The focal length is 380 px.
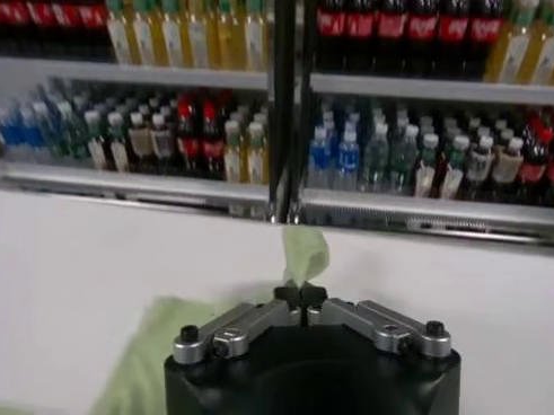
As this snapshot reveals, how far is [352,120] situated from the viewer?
1084 millimetres

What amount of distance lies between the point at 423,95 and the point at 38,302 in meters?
0.888

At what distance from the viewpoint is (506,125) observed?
103.0cm

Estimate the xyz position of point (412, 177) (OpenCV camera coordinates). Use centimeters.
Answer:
(38.3, -8.4, 104.2)

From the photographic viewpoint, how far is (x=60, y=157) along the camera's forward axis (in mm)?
1211

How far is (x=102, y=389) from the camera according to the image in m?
0.226

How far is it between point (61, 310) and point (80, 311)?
0.046 ft

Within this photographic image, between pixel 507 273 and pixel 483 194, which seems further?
pixel 483 194

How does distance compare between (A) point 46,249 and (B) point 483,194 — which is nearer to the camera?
(A) point 46,249

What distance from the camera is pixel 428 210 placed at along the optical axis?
1.008 meters

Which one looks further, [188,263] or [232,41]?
[232,41]

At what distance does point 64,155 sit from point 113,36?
0.433 m

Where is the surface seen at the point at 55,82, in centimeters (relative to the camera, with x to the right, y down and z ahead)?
(-76.5, -43.2, 132.2)

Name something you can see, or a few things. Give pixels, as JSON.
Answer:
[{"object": "green tuft", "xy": [306, 254]}]

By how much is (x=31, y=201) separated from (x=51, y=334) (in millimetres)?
180

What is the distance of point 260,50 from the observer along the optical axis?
94.2cm

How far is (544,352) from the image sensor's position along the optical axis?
0.781ft

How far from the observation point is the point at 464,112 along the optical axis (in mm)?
1110
